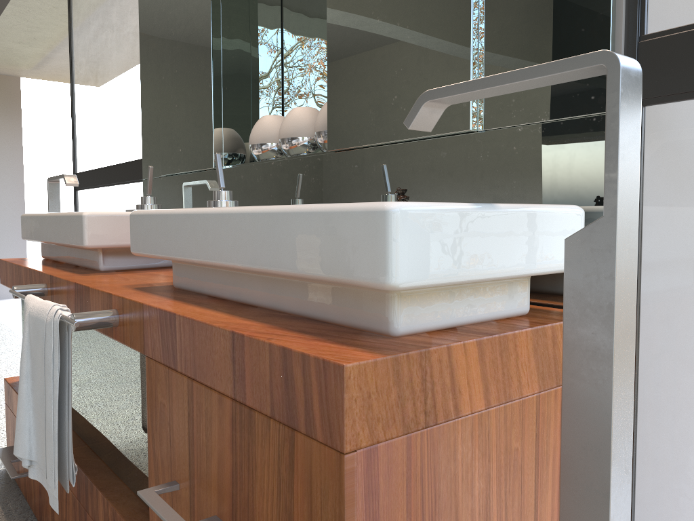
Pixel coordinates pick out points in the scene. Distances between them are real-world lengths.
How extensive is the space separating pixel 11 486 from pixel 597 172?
1.95 m

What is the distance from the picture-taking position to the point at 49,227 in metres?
1.67

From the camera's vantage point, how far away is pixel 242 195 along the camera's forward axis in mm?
1631

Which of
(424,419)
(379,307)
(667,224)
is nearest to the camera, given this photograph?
(424,419)

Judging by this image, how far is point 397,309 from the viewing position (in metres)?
0.66

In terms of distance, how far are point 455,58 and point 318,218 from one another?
0.49m

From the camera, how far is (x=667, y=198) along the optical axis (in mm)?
4718

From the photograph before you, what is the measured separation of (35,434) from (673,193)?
4.78 metres

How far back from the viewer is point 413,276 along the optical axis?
1.96ft

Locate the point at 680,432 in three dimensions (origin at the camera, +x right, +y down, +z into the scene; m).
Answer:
(2.49, 1.33, 4.48)

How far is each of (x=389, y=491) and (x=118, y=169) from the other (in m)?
2.41

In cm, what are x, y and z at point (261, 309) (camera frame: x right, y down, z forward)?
(-13, 8, 88)

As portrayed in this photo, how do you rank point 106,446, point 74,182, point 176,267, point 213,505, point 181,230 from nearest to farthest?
1. point 213,505
2. point 181,230
3. point 176,267
4. point 106,446
5. point 74,182

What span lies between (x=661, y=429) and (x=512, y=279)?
439 centimetres

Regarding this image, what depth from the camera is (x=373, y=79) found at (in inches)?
46.0

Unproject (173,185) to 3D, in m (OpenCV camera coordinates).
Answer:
(-0.58, -0.23, 2.00)

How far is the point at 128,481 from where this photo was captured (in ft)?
3.91

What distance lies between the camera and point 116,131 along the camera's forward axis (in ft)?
14.6

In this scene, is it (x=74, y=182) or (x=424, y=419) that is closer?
(x=424, y=419)

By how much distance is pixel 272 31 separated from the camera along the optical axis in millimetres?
1820

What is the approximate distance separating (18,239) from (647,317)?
6.06 metres

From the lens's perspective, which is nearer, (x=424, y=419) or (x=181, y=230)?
(x=424, y=419)

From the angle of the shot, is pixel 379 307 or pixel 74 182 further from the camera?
pixel 74 182
